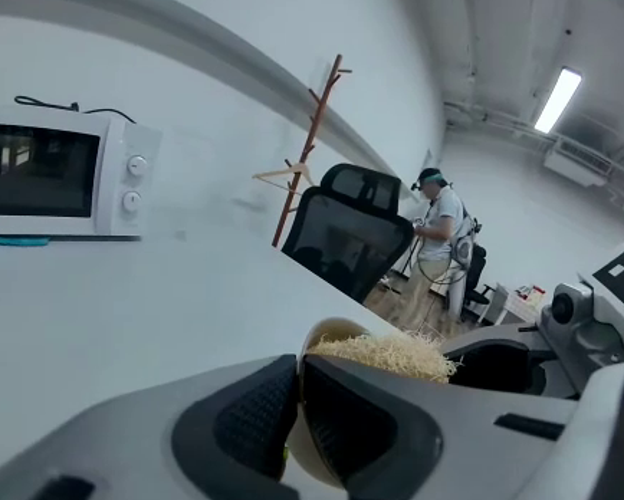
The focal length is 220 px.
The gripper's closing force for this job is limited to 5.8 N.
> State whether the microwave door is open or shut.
Shut
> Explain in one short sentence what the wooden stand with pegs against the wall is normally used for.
It is used for hanging coats and other clothes.
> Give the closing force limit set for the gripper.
5.8 N
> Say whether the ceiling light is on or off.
It is on
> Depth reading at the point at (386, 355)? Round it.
0.1 m.
